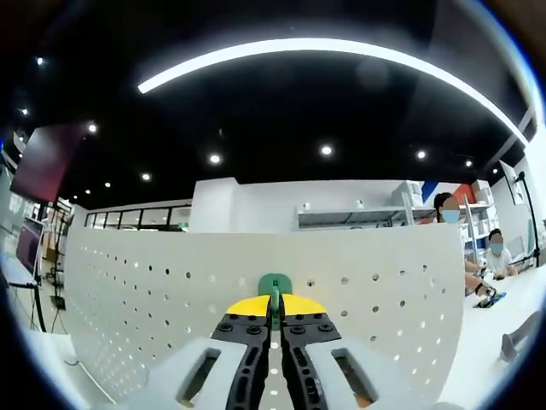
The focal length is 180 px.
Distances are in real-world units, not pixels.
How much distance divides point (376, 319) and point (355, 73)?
2.252m

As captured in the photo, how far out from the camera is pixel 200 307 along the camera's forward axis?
12.8 cm

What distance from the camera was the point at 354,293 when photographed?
116 mm

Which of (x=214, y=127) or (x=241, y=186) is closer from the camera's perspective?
(x=214, y=127)

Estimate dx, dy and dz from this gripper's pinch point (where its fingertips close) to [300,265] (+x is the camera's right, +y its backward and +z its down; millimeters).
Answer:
(7, -3, -15)

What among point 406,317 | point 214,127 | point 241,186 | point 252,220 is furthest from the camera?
point 241,186

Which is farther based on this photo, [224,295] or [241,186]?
[241,186]

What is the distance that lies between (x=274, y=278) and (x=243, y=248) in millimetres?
35

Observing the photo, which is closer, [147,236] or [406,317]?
[406,317]

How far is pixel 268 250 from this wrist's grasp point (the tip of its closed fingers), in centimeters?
3.2

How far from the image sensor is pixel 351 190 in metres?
2.772

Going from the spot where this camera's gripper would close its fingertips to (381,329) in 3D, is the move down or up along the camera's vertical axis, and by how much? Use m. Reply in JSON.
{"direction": "down", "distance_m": 0.037}

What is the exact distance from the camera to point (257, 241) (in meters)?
0.141

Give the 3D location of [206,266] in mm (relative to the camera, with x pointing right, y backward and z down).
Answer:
(-58, -140, 46)

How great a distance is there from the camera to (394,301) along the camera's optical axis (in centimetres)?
10.8

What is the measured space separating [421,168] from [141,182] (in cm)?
598.7

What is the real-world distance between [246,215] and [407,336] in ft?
9.145

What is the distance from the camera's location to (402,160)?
97.32 inches

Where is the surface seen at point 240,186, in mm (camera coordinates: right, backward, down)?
(-616, -3055, -427)

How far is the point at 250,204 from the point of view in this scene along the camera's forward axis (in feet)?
9.479

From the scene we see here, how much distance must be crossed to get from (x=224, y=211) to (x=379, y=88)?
2.694 metres

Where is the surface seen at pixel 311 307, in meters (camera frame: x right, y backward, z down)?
(0.020, -0.090, 0.054)

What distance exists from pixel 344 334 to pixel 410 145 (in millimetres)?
3190

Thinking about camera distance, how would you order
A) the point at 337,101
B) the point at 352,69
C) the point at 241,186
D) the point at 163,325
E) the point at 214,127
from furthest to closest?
the point at 241,186
the point at 214,127
the point at 337,101
the point at 352,69
the point at 163,325

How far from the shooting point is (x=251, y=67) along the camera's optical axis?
1530mm

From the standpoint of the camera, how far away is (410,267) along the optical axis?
114mm

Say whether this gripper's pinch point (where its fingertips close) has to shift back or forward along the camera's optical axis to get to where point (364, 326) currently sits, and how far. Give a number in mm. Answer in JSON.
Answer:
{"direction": "back", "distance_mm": 22}
